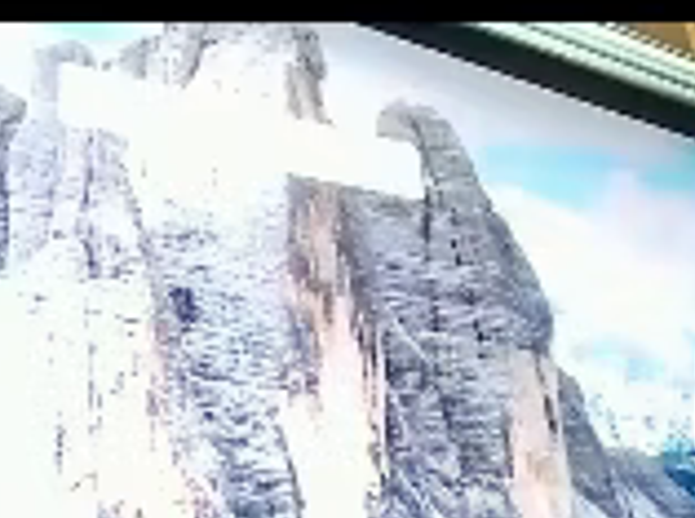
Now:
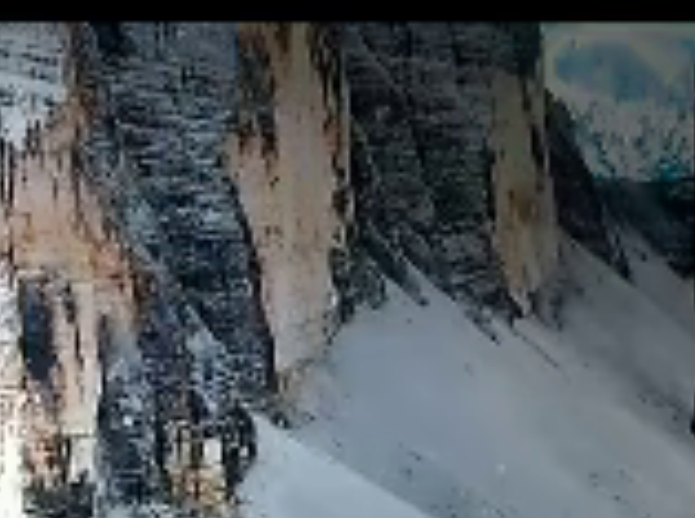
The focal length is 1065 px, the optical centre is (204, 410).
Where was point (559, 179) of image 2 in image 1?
[572, 444]
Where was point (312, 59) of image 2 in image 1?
[351, 332]
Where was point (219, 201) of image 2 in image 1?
[270, 445]
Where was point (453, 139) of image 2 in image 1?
[475, 404]
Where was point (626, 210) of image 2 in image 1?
[635, 477]
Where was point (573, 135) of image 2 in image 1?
[585, 408]
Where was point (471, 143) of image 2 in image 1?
[491, 409]
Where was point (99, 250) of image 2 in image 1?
[167, 478]
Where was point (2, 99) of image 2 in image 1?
[95, 350]
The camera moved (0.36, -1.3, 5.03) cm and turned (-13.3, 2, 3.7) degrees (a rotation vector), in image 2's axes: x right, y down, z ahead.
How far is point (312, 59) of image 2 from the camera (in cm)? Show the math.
Same point in image 1: (351, 332)
Lens distortion: small
Corrected for the turn = (351, 332) rotated by (13.3, -2, -3.7) degrees = (305, 67)
Disparity in y = 67 - 59 = 8 px, too small to triangulate
Depth by eye: about 39.9 cm
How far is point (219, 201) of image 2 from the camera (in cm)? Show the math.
Same point in image 1: (270, 445)
Lens distortion: small
Corrected for the turn = (270, 445) rotated by (13.3, -2, -3.7) degrees = (228, 192)
Disparity in x = 228 - 219 = 9 px, too small to triangulate
Depth by eye: about 35.1 cm
